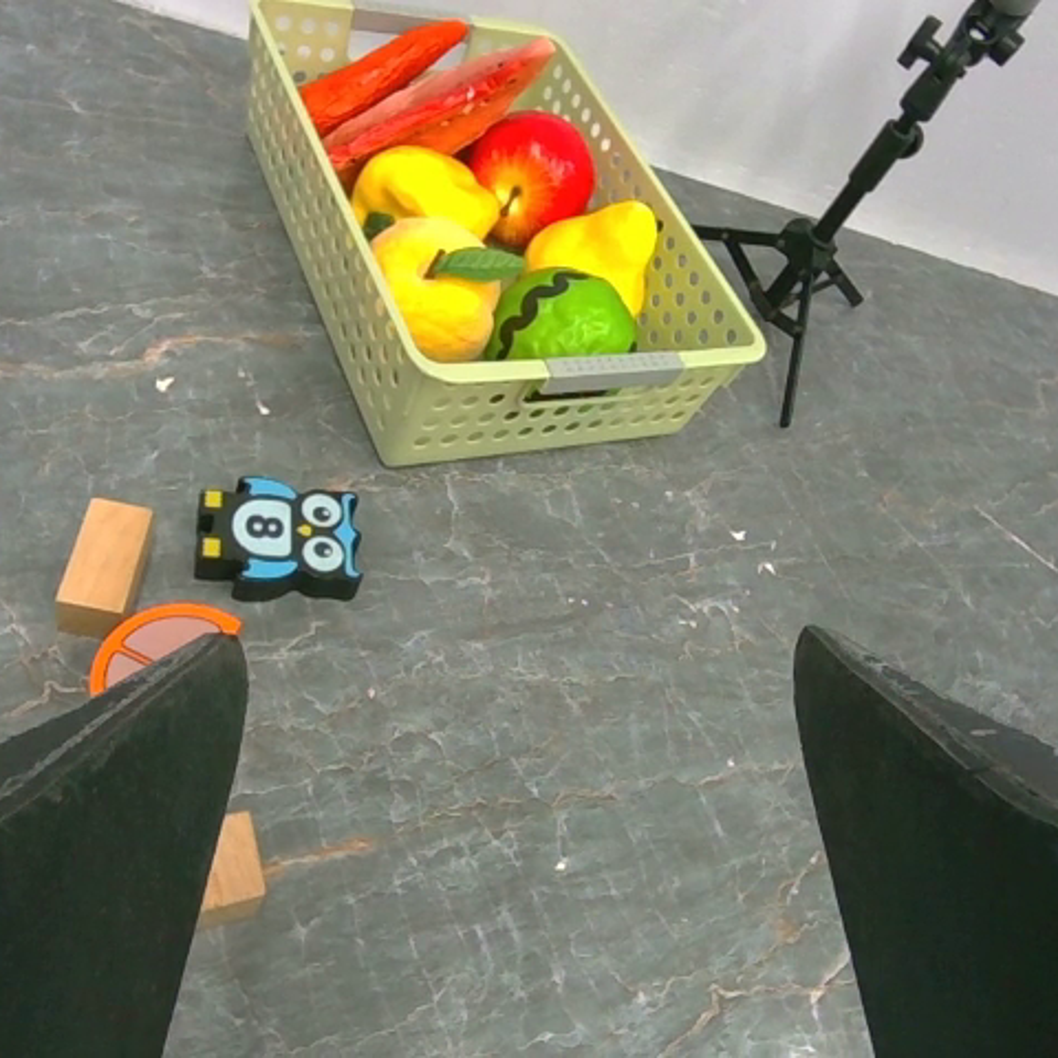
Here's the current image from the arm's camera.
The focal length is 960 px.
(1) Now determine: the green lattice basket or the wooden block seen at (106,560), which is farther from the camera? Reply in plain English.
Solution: The green lattice basket is the farther one.
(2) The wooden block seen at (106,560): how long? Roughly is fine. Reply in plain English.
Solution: About 2 inches.
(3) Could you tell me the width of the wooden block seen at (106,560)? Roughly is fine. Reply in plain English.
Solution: Something like 1 inch.
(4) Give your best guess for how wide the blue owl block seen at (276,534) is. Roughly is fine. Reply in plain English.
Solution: Something like 3 inches.
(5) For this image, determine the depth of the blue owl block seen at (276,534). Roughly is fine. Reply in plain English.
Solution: The blue owl block seen at (276,534) sits about 16 inches away.
